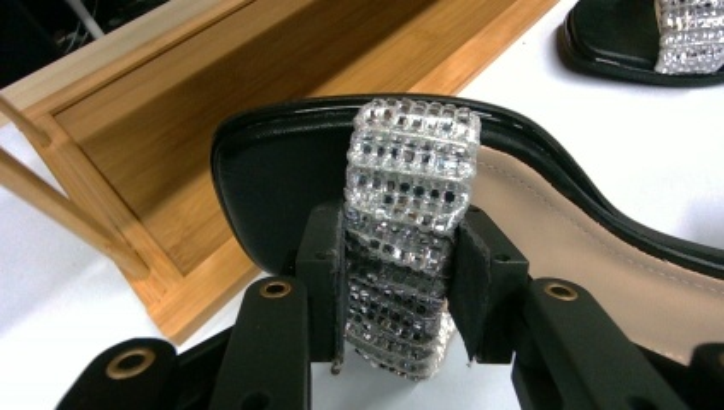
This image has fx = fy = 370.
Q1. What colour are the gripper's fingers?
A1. The gripper's fingers are black.

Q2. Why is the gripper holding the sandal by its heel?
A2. It isn't holding the heel; it is gripping the sparkly strap near the toe.

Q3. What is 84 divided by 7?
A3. It is 12.

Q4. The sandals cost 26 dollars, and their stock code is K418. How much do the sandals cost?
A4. 26 dollars

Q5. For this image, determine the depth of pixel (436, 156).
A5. 8.6 centimetres.

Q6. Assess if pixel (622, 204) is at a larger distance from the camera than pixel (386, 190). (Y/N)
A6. Y.

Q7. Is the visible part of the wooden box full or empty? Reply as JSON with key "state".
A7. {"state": "empty"}

